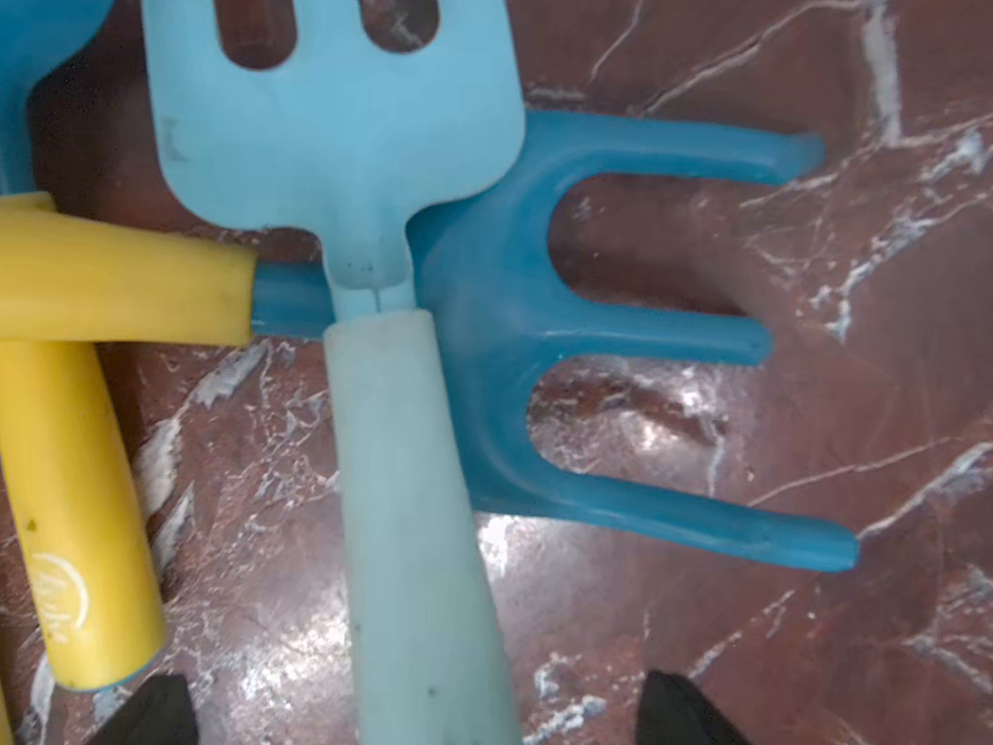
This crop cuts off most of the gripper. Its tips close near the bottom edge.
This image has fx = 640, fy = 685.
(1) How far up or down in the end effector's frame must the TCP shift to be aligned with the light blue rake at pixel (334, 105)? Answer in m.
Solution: Up 0.072 m.
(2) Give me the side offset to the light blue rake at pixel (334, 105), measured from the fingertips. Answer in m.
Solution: Left 0.014 m.
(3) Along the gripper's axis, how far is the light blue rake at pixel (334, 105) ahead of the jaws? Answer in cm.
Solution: ~5.4 cm.
